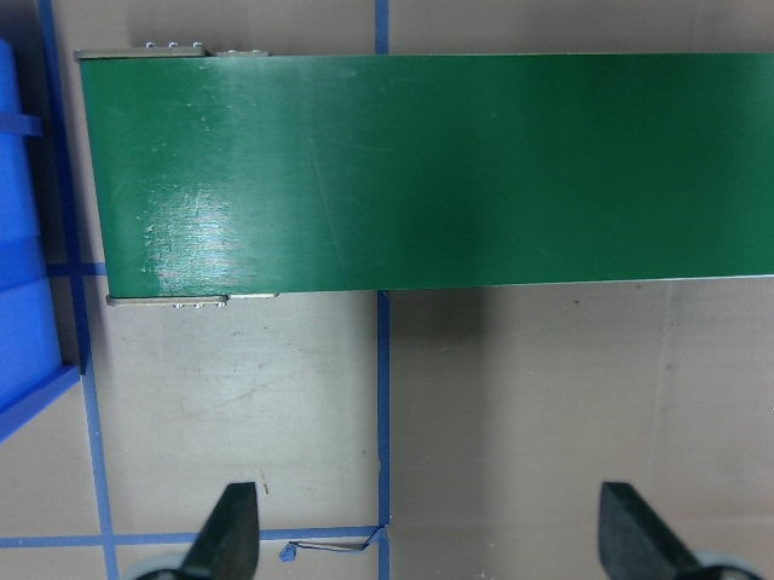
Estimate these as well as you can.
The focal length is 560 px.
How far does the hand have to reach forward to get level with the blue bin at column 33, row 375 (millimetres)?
241 mm
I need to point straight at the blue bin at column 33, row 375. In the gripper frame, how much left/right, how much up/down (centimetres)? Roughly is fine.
27 cm left and 3 cm down
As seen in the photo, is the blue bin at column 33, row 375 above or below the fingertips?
above
